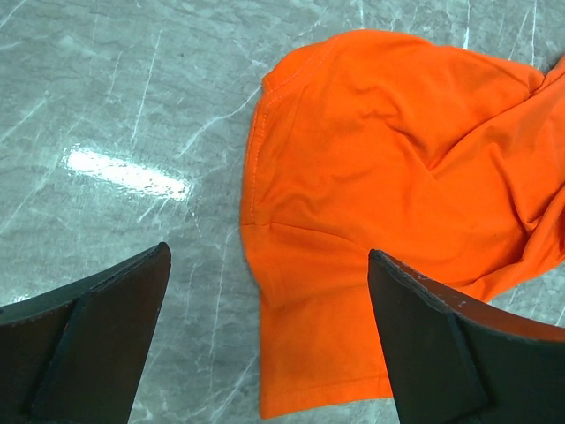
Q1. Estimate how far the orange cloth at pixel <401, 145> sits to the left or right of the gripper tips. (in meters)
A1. 0.113 m to the right

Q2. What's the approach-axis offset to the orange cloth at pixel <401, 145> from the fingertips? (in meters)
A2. 0.169 m

